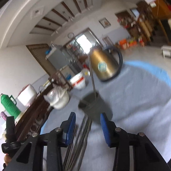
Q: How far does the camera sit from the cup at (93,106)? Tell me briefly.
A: I'd estimate 0.7 ft.
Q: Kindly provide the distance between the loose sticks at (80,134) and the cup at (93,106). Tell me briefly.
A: It's about 0.5 ft.
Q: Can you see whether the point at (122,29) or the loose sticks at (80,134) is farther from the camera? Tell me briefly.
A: The point at (122,29) is further.
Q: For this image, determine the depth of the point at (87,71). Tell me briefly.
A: 9.1 ft or so.
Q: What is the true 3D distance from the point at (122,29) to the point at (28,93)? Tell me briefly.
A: Looks like 16.9 ft.
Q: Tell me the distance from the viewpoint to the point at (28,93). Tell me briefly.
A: Estimated at 2.2 ft.
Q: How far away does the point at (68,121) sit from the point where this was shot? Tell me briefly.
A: About 0.3 ft from the camera.
